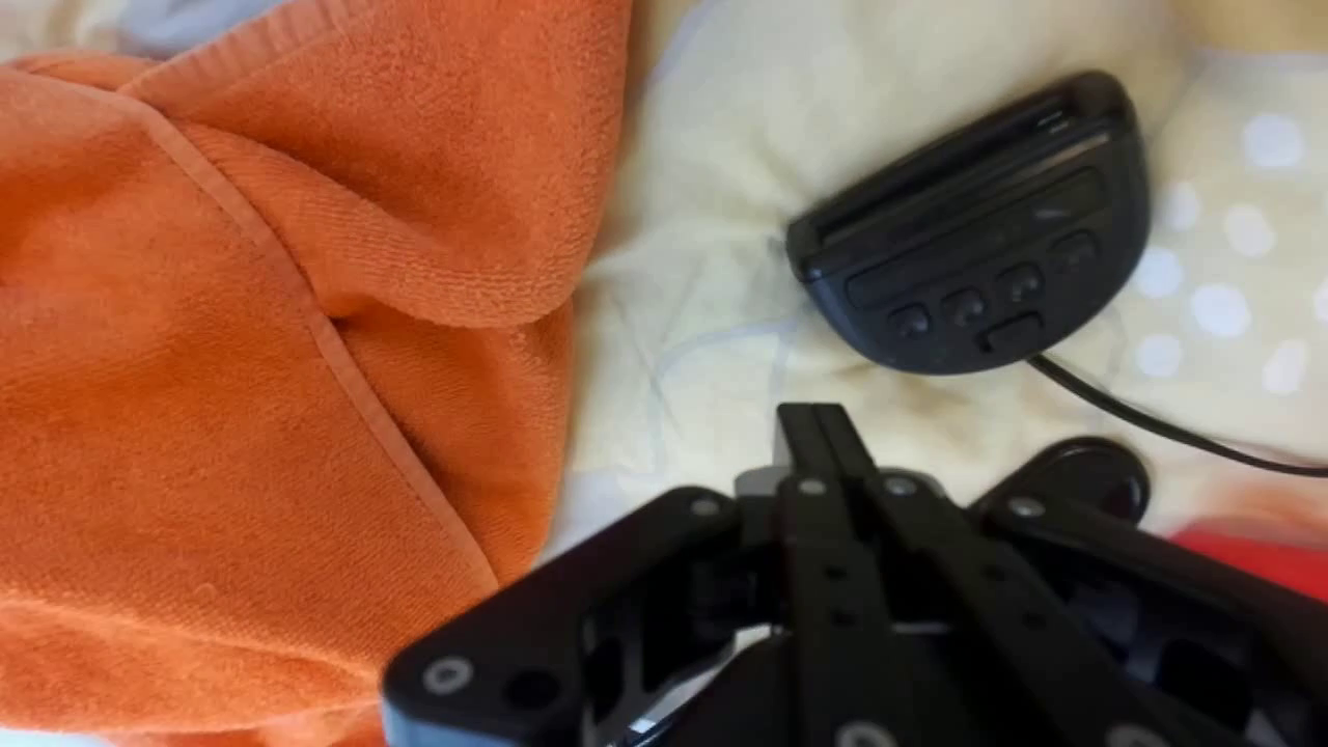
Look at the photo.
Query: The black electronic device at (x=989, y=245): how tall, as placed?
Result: 3.0cm
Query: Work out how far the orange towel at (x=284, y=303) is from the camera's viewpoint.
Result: 24.1cm
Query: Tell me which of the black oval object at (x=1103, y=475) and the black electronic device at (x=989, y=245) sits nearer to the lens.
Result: the black electronic device
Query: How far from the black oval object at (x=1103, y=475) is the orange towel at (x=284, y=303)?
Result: 27.5cm
